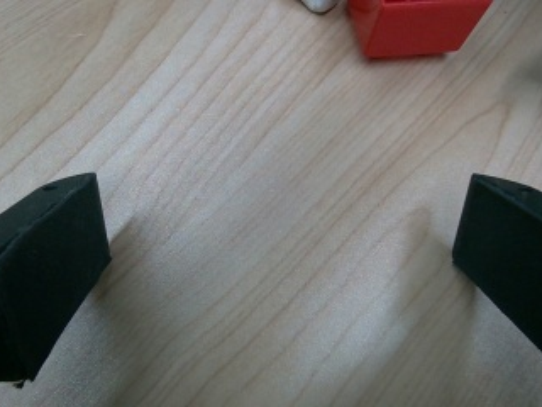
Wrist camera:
depth check: pixel (500, 301) beyond pixel (276, 158)?
1) No
2) Yes
-> 1
depth check: pixel (371, 56) beyond pixel (371, 340)?
1) Yes
2) No
-> 1
Camera distance of pixel (251, 211)?
1) 3.9 inches
2) 1.8 inches
3) 18.4 inches
4) 8.5 inches
-> 1
how far between pixel (276, 158) and pixel (371, 56)
1) 0.9 inches
2) 0.3 inches
3) 0.5 inches
4) 1.8 inches
-> 4
From where this photo was taken, how far away is pixel (222, 301)?
1) 6.1 inches
2) 3.5 inches
-> 2
Could you estimate how far pixel (146, 265) is from the camera?
1) 0.9 inches
2) 7.2 inches
3) 1.8 inches
4) 3.6 inches
-> 4
